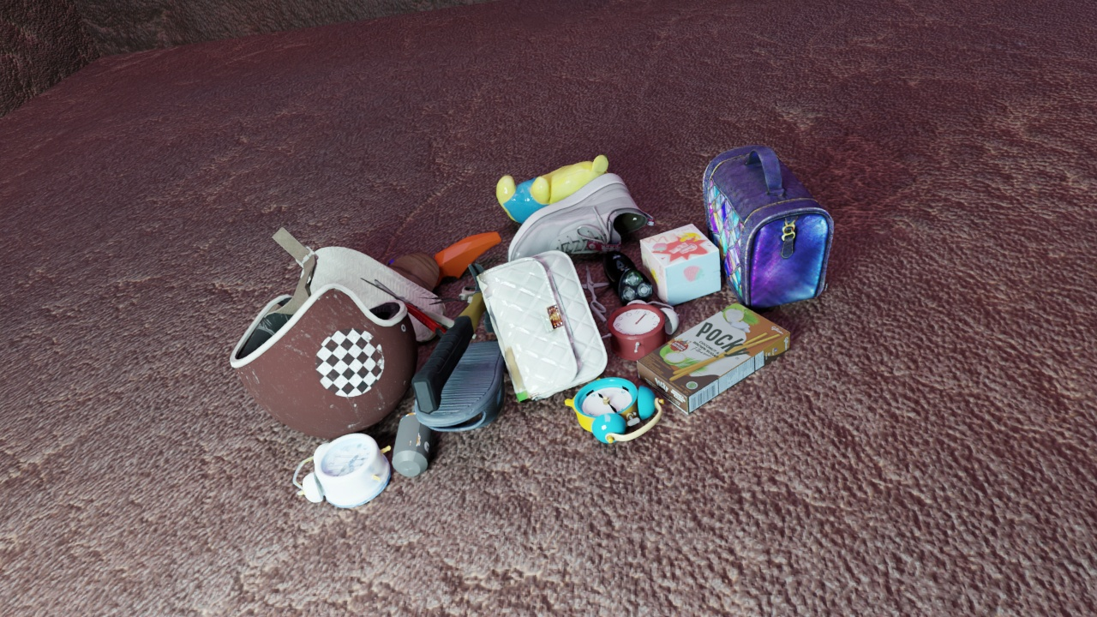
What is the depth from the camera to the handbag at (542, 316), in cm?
108.0
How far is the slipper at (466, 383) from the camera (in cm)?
106.3
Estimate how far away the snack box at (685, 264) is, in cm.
122.4
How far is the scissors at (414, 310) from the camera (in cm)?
117.0
